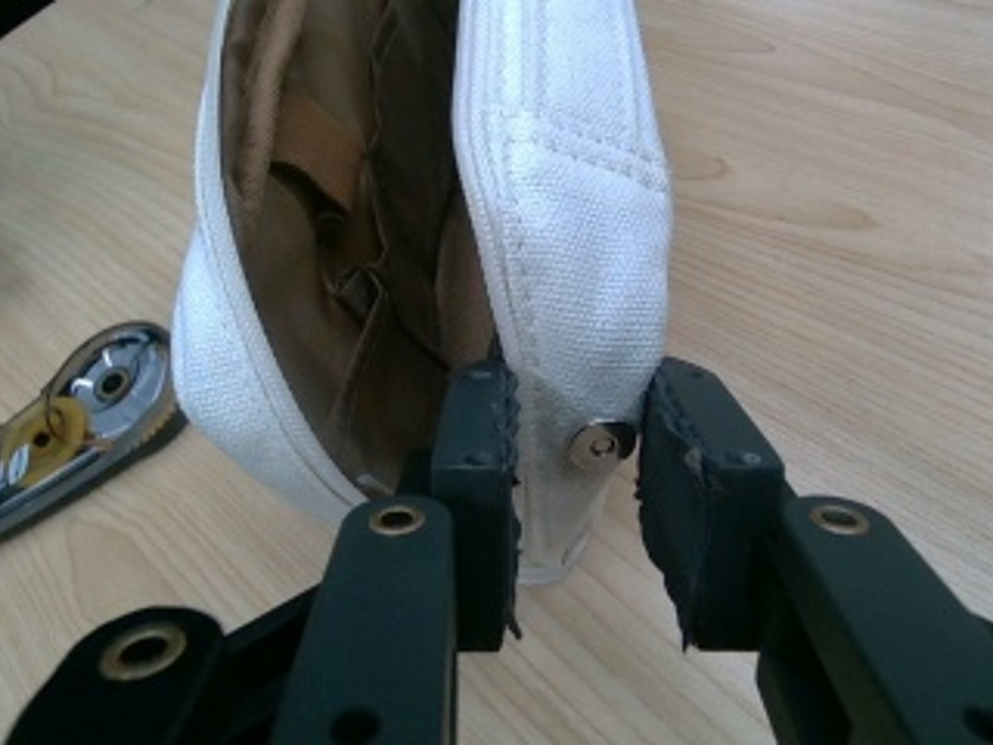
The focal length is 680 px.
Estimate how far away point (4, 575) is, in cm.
20.7
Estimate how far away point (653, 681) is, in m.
0.16
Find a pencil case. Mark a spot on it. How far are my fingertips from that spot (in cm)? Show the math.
Where the fingertips would meet: at (576, 411), depth: about 11.2 cm
Pencil case: at (352, 169), depth: about 15.7 cm
Forward = object depth - fingertip depth = 15.7 - 11.2 = 4.5 cm
Right of the fingertips: about -4.9 cm
Down from the fingertips: about -5.4 cm
Total distance = sqrt(forward^2 + right^2 + down^2) = sqrt(4.5^2 + (-4.9)^2 + (-5.4)^2) = 8.6 cm
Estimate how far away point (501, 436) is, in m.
0.08
